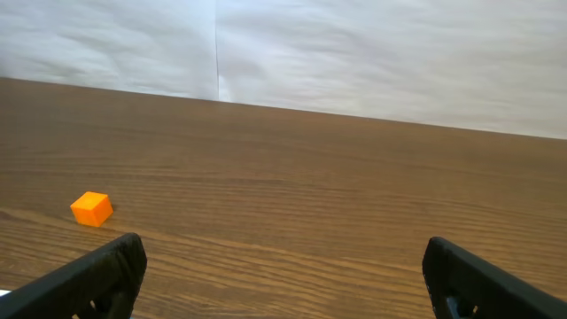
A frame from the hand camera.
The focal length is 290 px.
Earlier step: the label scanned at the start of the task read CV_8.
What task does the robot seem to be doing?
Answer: It may be getting ready to pick something up, but the photo alone doesn't make the task certain.
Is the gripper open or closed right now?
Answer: The gripper is open, with its fingers spread wide apart.
What is the distance between the camera and the pale wall at (355, 53) in centimeters? Digits only.
Answer: 54.5
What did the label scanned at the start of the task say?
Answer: It read CV_8.
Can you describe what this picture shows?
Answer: A small orange cube sits on a brown wood-grain surface in front of a white backdrop, with two dark gripper fingers at the bottom corners.
